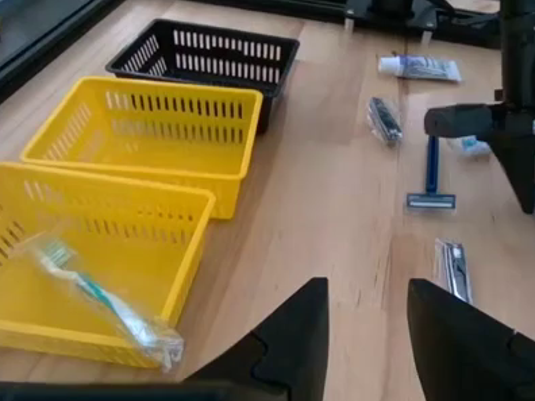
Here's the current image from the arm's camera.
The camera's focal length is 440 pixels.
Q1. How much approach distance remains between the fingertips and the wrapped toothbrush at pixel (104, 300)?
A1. 10.6 cm

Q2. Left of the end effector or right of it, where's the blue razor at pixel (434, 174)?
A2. right

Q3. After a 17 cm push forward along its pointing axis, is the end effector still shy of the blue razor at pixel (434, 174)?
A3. yes

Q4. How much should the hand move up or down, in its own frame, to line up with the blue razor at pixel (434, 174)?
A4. down: 3.8 cm

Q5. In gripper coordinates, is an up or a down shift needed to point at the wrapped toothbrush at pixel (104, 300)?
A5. down

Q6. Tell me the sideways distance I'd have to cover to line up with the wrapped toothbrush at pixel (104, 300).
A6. left: 13.0 cm

